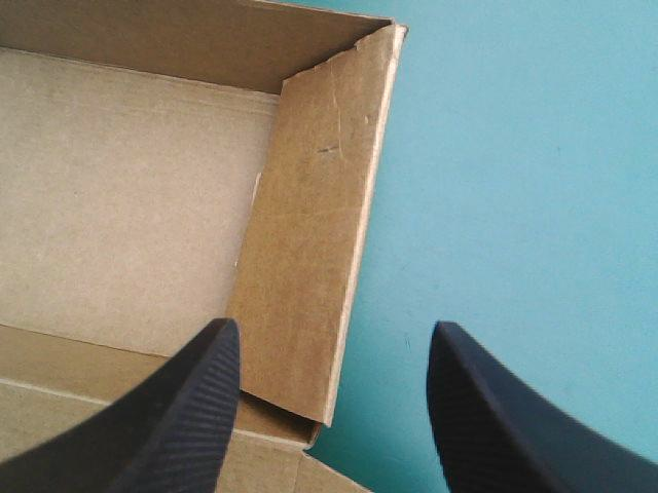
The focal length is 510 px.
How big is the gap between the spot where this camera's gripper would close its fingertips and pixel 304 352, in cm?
10.1

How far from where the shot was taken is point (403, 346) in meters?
0.306

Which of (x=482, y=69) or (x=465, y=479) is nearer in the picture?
(x=465, y=479)

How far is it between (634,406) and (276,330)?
215 millimetres

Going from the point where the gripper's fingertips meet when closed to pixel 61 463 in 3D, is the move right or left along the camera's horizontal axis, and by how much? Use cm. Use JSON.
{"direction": "left", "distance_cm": 3.5}

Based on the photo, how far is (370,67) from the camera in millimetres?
241

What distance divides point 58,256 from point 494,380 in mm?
304

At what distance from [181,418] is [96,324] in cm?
26.2

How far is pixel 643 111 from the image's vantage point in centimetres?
33.4

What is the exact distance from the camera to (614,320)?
0.306 meters

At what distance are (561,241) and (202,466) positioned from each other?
281 millimetres

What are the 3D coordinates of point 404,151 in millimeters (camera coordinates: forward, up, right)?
(332, 47, 50)

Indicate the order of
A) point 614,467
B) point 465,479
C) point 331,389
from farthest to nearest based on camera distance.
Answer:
1. point 331,389
2. point 465,479
3. point 614,467

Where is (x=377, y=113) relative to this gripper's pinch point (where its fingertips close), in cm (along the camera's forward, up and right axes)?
(10.3, 8.1, 2.1)

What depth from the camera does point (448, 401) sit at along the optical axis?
0.341ft

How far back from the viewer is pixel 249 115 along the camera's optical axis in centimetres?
34.0

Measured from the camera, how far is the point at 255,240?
30.2 centimetres

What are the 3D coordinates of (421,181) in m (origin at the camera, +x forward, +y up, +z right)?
(0.327, 0.027, 0.060)

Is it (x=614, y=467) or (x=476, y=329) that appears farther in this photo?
(x=476, y=329)

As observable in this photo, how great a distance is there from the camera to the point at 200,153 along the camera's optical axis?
0.335m

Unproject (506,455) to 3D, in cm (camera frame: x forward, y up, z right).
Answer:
(7.5, -3.4, 2.6)

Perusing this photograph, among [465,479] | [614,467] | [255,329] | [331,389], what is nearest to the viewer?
[614,467]

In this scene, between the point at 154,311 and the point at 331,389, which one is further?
the point at 154,311

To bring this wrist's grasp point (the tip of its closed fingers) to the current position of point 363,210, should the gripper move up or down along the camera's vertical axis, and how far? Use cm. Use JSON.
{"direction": "up", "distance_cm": 3.8}

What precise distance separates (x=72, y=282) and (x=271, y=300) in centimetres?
14.2

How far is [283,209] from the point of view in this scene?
0.279 metres

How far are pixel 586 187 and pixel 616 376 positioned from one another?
11.5 centimetres
